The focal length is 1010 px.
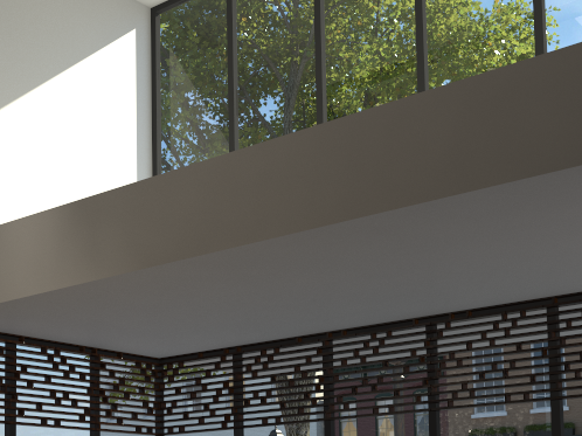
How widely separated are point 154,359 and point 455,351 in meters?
2.78

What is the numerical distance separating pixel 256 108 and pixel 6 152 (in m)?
2.03

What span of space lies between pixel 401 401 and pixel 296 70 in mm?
2802

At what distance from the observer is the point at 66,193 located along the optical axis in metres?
8.11

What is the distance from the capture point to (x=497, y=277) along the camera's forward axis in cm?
597

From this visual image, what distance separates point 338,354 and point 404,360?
0.58m

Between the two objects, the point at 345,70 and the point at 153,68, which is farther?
the point at 153,68

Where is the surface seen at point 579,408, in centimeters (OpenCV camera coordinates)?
(180, 118, 629)

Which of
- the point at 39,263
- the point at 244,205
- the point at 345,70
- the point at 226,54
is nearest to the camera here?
the point at 244,205

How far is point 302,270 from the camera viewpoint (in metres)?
5.68

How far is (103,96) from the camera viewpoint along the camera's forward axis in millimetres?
8697

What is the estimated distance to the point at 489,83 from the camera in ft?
14.8

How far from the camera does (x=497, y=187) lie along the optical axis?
4.41 m

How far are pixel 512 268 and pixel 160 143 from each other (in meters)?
4.15

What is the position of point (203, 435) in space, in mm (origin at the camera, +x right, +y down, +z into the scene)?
(-705, 1747, 8040)

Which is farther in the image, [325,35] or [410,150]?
[325,35]

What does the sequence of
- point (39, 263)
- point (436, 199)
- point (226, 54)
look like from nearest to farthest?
point (436, 199), point (39, 263), point (226, 54)

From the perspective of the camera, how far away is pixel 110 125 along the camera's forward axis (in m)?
8.70

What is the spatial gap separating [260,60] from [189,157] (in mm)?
982

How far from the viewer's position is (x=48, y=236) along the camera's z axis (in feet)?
19.9

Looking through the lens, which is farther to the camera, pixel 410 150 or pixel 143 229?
pixel 143 229

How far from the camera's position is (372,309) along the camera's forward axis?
6725 millimetres

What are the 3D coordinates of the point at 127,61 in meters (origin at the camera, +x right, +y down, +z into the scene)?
(-1.40, -1.31, 9.04)
